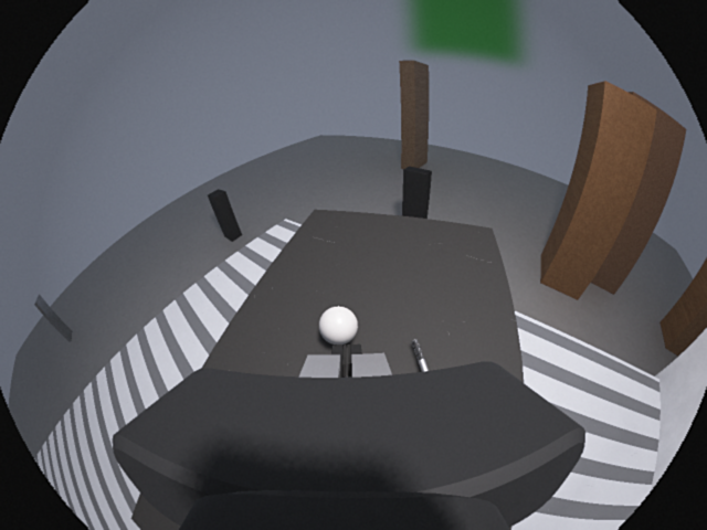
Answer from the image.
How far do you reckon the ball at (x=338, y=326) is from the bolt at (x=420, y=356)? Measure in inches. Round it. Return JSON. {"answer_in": 4}
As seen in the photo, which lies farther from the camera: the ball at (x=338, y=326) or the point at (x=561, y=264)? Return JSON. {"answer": "point at (x=561, y=264)"}
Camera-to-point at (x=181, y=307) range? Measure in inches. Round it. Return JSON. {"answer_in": 12}
